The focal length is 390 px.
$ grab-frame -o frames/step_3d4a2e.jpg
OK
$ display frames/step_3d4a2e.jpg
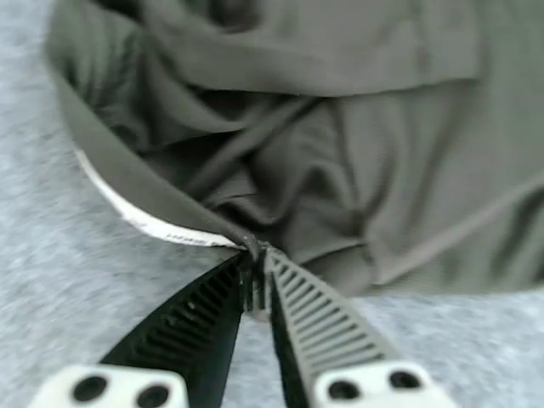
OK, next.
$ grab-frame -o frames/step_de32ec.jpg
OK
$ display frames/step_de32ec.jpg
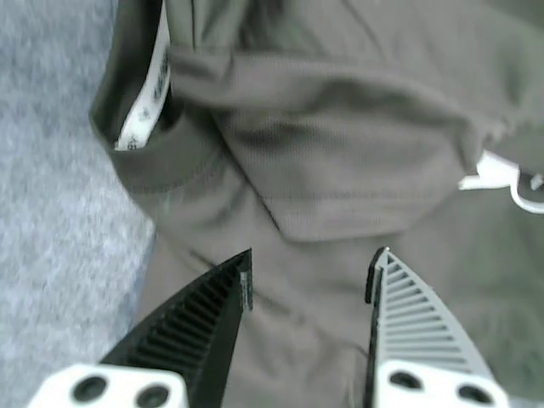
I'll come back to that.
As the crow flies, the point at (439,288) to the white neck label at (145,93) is 14.8 centimetres.
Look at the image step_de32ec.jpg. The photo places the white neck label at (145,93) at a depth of 16.0 centimetres.
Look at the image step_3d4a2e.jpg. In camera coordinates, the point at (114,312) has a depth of 14.2 centimetres.
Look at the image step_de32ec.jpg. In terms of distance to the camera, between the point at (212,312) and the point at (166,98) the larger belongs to the point at (166,98).
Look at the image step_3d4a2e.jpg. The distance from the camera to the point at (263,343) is 14.4 centimetres.
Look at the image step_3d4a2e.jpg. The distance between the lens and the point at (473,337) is 14.7 centimetres.
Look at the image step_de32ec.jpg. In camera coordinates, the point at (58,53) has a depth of 16.4 centimetres.
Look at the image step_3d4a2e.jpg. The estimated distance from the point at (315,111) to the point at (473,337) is 10.4 centimetres.
